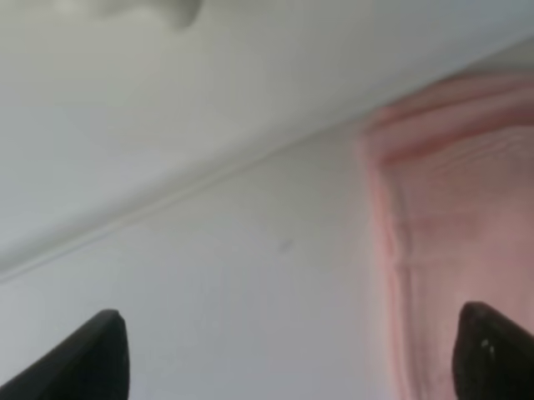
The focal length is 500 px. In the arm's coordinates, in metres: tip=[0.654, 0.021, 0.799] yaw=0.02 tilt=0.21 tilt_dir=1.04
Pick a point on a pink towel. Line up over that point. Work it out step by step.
Pink towel: pixel (455, 217)
Going straight down, the gripper lands at: (259, 245)
Offset right in the picture ≈ 0.074 m
Offset up in the picture ≈ 0.009 m
Picture right, in the arm's axes = (cos(yaw), sin(yaw)) = (cos(0.02), sin(0.02)) = (1.000, 0.020)
Picture up, in the arm's axes = (-sin(yaw), cos(yaw)) = (-0.020, 1.000)
Move = offset right * picture right + offset up * picture up = 0.074 * (1.000, 0.020) + 0.009 * (-0.020, 1.000) = (0.074, 0.010) m
New position = tip + move = (0.654, 0.021) + (0.074, 0.010) = (0.728, 0.031) m
Distance to move = sqrt(0.074^2 + 0.010^2) = 0.075 m
Lined up before moving (within 0.02 m)? 0.075 >= 0.02, so no
